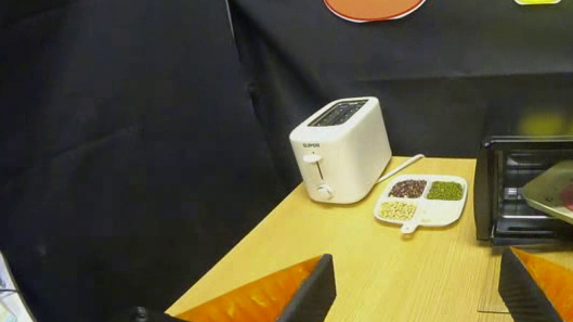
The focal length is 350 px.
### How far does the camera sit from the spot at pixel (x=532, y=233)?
14.8 inches

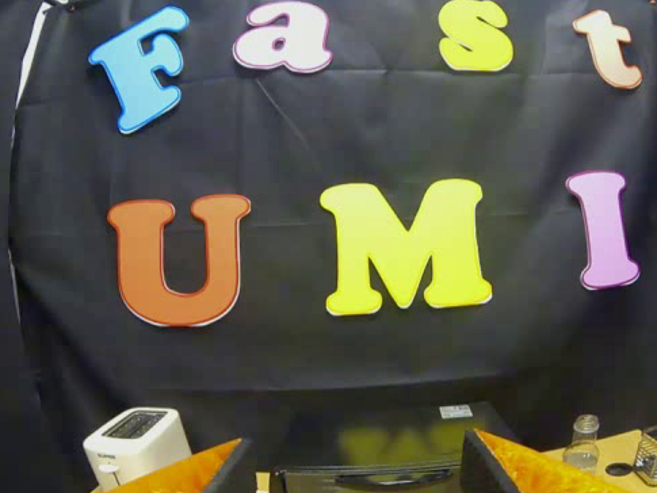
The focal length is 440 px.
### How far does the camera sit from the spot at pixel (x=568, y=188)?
32.9 inches

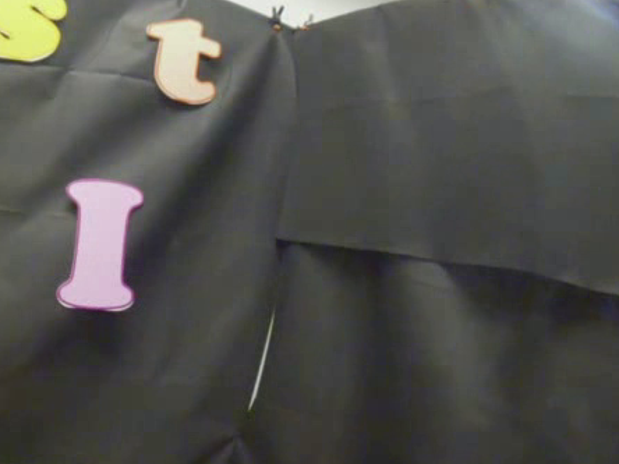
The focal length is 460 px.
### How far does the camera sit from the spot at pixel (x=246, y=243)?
42.0 inches

